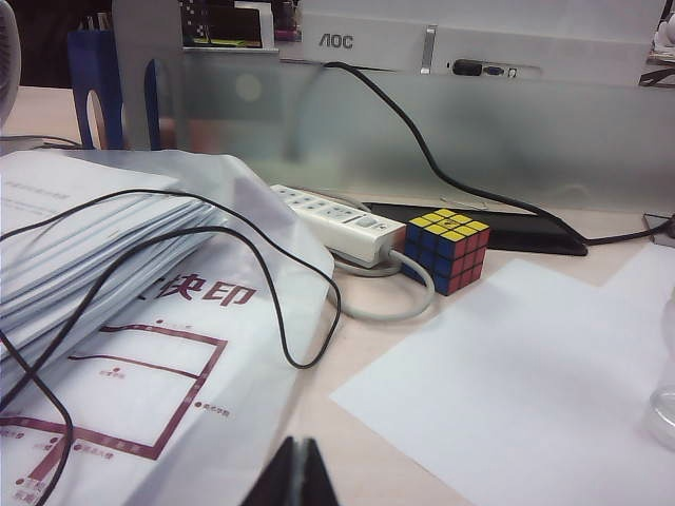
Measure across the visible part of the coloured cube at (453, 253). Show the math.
True size ≈ 7.6 cm
Endpoints: (405, 242), (482, 260)
Size in the image = sqrt((482 - 405)^2 + (260 - 242)^2) = 79 px
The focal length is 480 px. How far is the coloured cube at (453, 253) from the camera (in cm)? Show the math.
Distance from the camera = focal length * true size / size in the image = 480 * 7.6 / 79 = 46.2 cm
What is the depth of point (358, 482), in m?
0.271
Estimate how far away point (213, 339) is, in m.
0.336
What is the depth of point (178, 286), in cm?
38.8
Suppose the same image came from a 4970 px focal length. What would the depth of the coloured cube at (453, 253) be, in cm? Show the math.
Distance from the camera = focal length * true size / size in the image = 4970 * 7.6 / 79 = 478.1 cm
